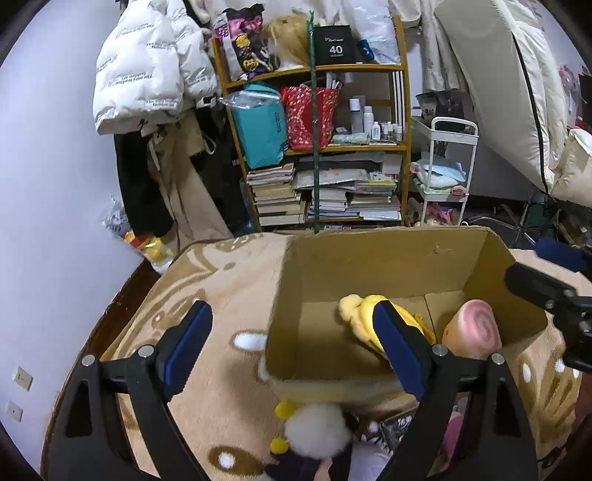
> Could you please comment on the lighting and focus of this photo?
The photo is brightly lit and reasonably sharp overall.
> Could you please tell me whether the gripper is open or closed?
It is open.
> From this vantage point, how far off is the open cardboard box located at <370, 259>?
~9.4 inches
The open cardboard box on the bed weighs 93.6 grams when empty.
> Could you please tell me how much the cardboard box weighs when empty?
93.6 grams
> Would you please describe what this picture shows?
Dark gripper fingers with blue pads reach over a patterned bed holding an open cardboard box with soft toys inside, with a cluttered shelf and hanging clothes in the background.
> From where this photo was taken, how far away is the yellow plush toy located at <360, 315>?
~8.6 inches
